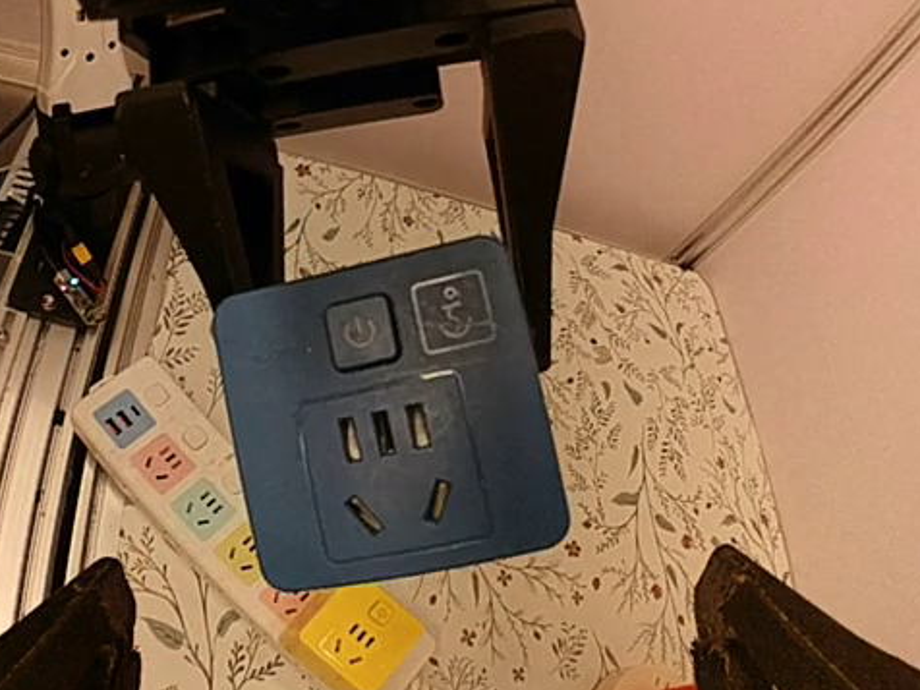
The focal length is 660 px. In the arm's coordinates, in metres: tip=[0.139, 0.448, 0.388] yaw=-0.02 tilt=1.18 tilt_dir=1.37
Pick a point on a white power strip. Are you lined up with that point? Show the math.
White power strip: pixel (354, 638)
Spot straight below the gripper: (186, 688)
Gap right in the image ~ 0.087 m
Gap up in the image ~ 0.035 m
Image right, in the arm's axes = (cos(yaw), sin(yaw)) = (cos(-0.02), sin(-0.02)) = (1.000, -0.020)
Image up, in the arm's axes = (-sin(yaw), cos(yaw)) = (0.020, 1.000)
Move = gap right * image right + gap up * image up = 0.087 * (1.000, -0.020) + 0.035 * (0.020, 1.000) = (0.088, 0.033) m
New position = tip + move = (0.139, 0.448) + (0.088, 0.033) = (0.227, 0.481) m
Distance to move = sqrt(0.088**2 + 0.033**2) = 0.094 m
Lined up (within 0.02 m)? 0.094 >= 0.02, so no
